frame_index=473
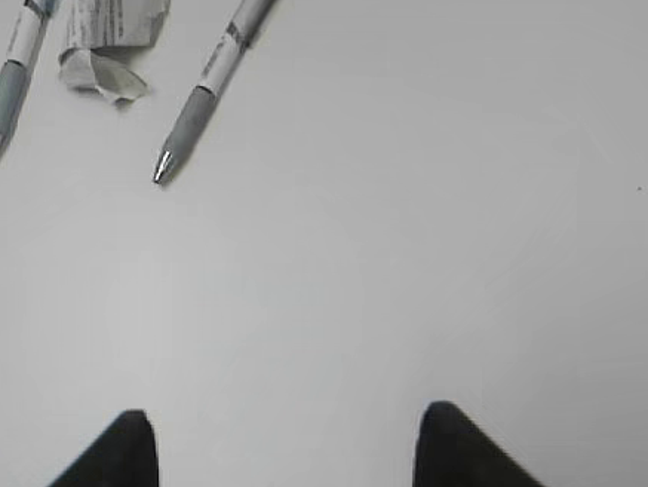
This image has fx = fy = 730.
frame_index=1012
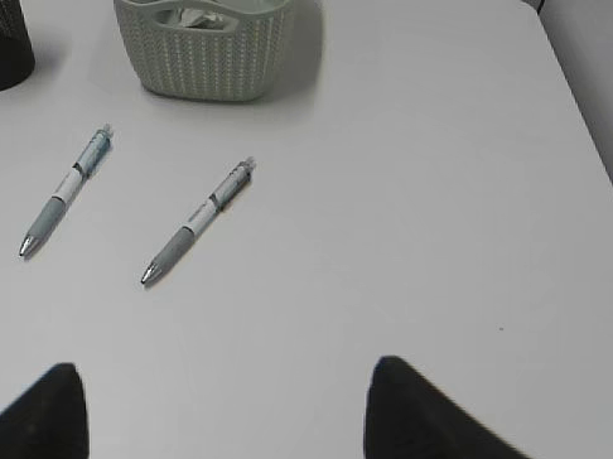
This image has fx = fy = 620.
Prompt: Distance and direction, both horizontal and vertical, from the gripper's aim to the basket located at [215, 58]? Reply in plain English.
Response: The lateral and vertical move bringing the gripper in line with the basket located at [215, 58] is 4 mm left and 28 mm up.

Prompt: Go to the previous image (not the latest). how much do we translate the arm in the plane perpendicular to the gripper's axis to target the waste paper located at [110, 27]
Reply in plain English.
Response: The in-plane displacement between the gripper axis and the waste paper located at [110, 27] amounts to 84 mm left and 51 mm up.

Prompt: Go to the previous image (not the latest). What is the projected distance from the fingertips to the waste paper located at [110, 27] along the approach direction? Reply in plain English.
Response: Counting only the direction the gripper points, the waste paper located at [110, 27] is ahead of the jaw tips by 297 mm.

